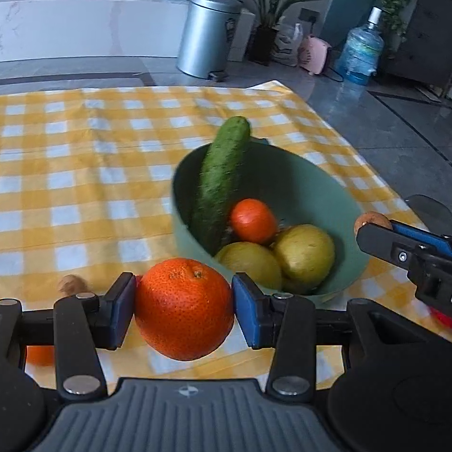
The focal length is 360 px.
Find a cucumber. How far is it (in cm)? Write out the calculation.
Location: (219, 176)
Edges: (199, 178), (236, 188)
Size in pixels = sqrt((236 - 199)**2 + (188 - 178)**2) = 38 px
Real size ~ 3.5 cm
Distance from the camera = focal length * real size / size in pixels = 360 * 3.5 / 38 = 33.2 cm
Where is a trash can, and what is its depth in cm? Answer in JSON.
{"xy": [213, 14], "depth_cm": 146.2}
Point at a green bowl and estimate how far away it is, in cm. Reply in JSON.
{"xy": [293, 186], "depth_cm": 39.7}
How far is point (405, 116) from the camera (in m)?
2.085
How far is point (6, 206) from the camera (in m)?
0.349
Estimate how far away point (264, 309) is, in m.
0.107
